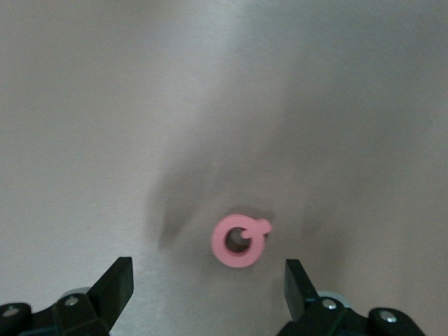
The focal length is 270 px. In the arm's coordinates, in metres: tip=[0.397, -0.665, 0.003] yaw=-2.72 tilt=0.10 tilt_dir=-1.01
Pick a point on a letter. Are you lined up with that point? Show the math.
Letter: at (239, 242)
Spot straight below the gripper: (210, 266)
Offset right in the image ≈ 0.019 m
Offset up in the image ≈ 0.016 m
Image right, in the arm's axes = (cos(yaw), sin(yaw)) = (cos(-2.72), sin(-2.72)) = (-0.912, -0.409)
Image up, in the arm's axes = (-sin(yaw), cos(yaw)) = (0.409, -0.912)
Move = offset right × image right + offset up × image up = 0.019 × (-0.912, -0.409) + 0.016 × (0.409, -0.912) = (-0.011, -0.022) m
Target = tip + move = (0.397, -0.665) + (-0.011, -0.022) = (0.386, -0.687) m
Distance to move = √((-0.011)² + (-0.022)²) = 0.025 m
Lined up (within 0.02 m)? 0.025 ≥ 0.02, so no
